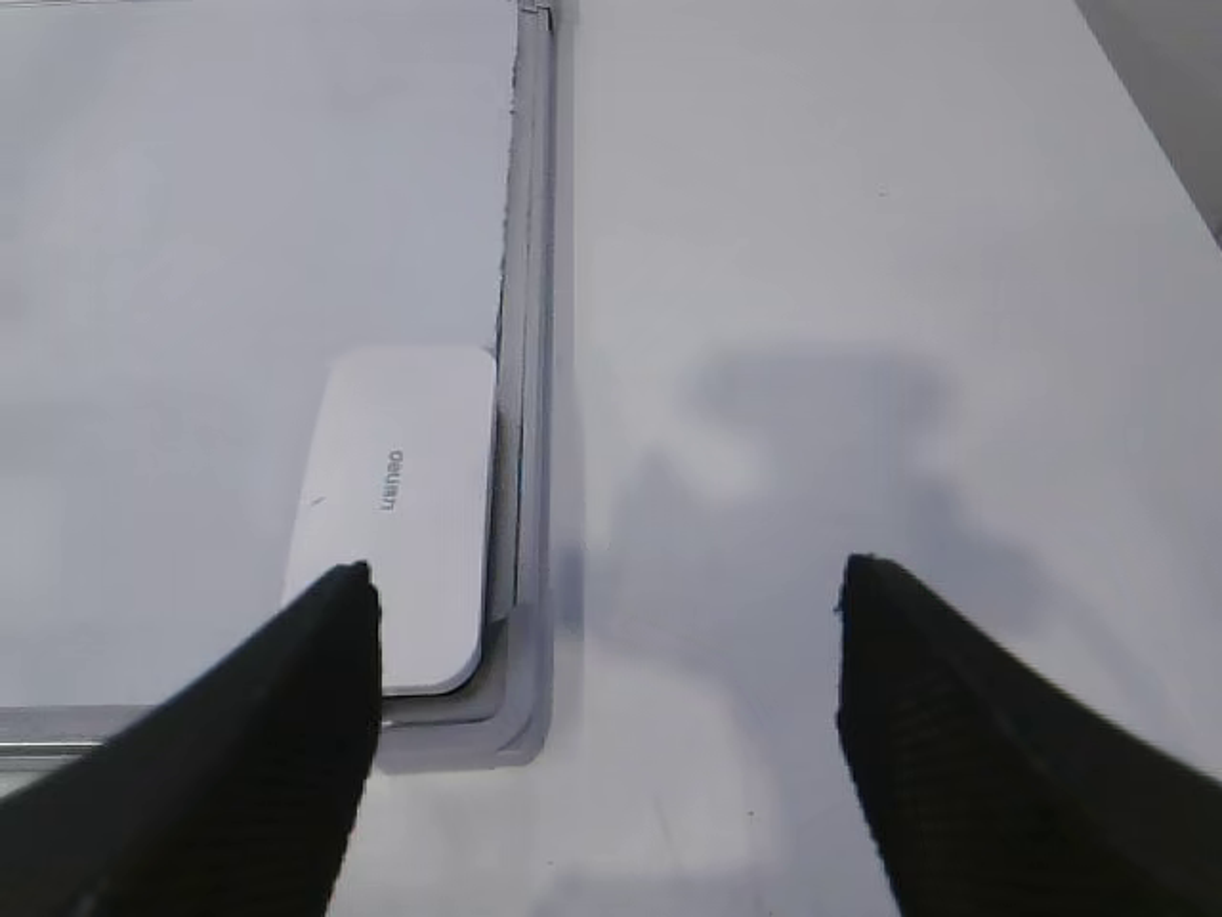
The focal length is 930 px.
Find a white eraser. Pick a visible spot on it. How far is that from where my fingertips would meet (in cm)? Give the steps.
Where the fingertips would meet: at (606, 620), depth: about 12.1 cm
White eraser: at (401, 453), depth: about 31.3 cm
Ahead = object depth - fingertip depth = 31.3 - 12.1 = 19.2 cm
Right of the fingertips: about -7.0 cm
Down from the fingertips: about -1.5 cm
Straight-line distance = sqrt(ahead^2 + right^2 + down^2) = sqrt(19.2^2 + (-7.0)^2 + (-1.5)^2) = 20.5 cm
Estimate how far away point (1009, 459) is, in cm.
35.9
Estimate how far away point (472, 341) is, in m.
0.389
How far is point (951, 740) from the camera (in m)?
0.088
